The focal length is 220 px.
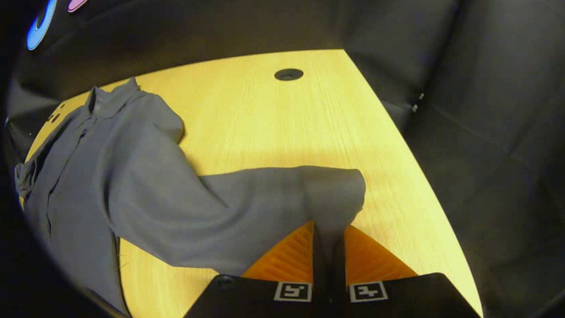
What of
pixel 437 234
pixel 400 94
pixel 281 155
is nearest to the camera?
pixel 437 234

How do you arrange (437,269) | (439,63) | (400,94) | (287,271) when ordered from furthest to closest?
(400,94)
(439,63)
(437,269)
(287,271)

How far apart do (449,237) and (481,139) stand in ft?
1.063

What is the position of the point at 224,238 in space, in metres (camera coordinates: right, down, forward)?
(-0.048, 0.072, 0.159)

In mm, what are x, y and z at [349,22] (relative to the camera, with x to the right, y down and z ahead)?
(137, -342, 374)

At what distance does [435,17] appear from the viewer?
27.9cm

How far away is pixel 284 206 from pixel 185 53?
1.590 feet

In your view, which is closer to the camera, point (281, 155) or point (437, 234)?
point (437, 234)

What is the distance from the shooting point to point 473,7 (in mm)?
184

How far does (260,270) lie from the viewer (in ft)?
0.302

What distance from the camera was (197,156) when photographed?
0.248m

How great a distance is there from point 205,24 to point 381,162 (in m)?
0.462

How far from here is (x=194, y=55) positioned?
44.5 cm

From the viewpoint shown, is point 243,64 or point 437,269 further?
point 243,64

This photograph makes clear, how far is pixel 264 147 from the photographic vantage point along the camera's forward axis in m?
0.246

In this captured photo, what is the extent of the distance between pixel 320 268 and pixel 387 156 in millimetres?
166

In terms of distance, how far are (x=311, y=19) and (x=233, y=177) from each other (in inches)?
15.98

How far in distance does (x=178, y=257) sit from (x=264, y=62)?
429mm

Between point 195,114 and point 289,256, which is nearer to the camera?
point 289,256

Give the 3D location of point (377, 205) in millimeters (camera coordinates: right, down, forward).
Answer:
(82, 49, 176)

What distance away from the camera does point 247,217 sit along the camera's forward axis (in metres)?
0.170

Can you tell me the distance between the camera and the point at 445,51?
31.3 centimetres

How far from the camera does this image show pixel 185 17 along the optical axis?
1.114 feet
